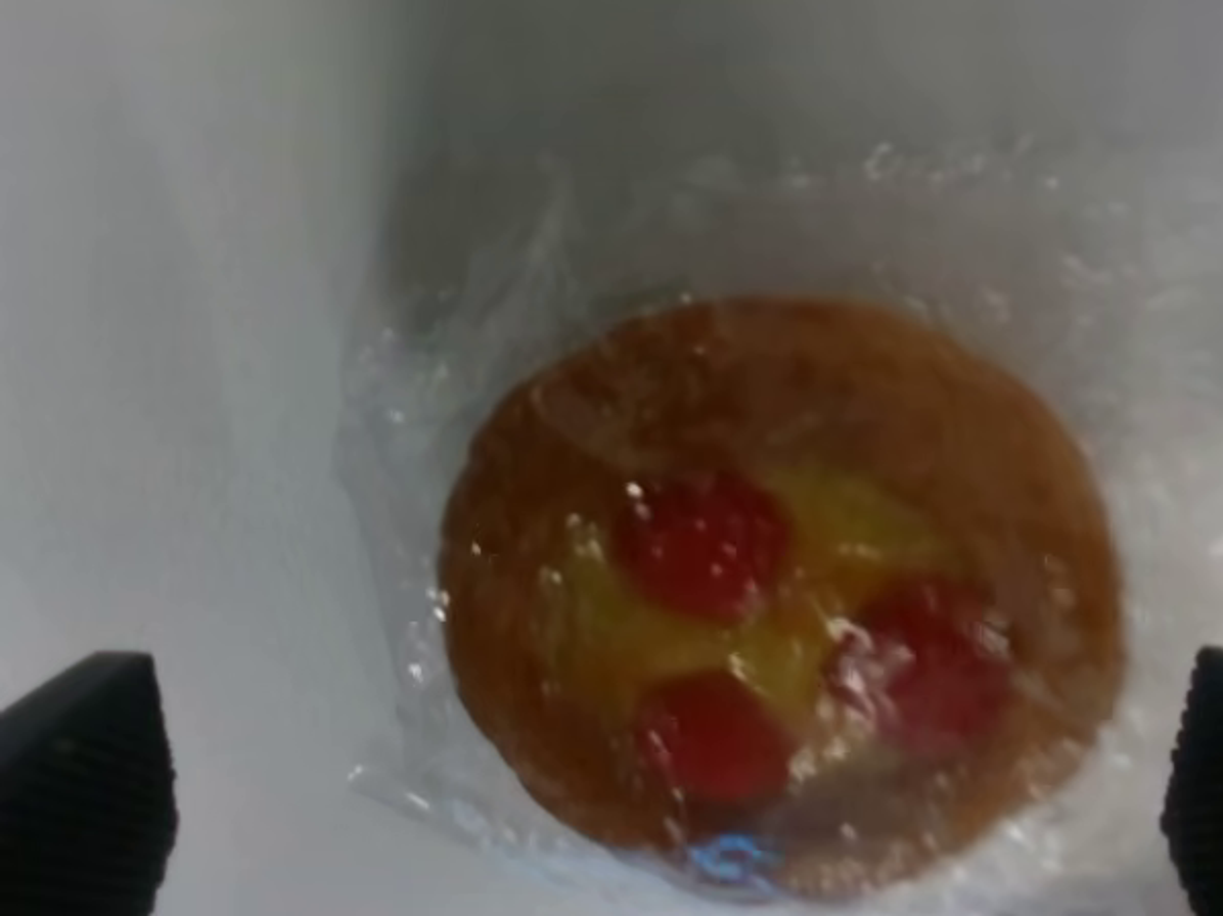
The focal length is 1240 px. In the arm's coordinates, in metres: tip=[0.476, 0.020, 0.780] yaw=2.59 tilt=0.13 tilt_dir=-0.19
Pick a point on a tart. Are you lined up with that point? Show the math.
Tart: at (788, 598)
Spot straight below the gripper: (689, 687)
Error right in the picture ~ 0.009 m
Error up in the picture ~ 0.012 m
Picture right, in the arm's axes = (cos(yaw), sin(yaw)) = (cos(2.59), sin(2.59)) = (-0.852, 0.524)
Picture up, in the arm's axes = (-sin(yaw), cos(yaw)) = (-0.524, -0.852)
Move = error right * picture right + error up * picture up = 0.009 * (-0.852, 0.524) + 0.012 * (-0.524, -0.852) = (-0.014, -0.006) m
New position = tip + move = (0.476, 0.020) + (-0.014, -0.006) = (0.462, 0.014) m
Distance to move = sqrt((-0.014)**2 + (-0.006)**2) = 0.015 m
Lined up (within 0.02 m)? 0.015 < 0.02, so yes
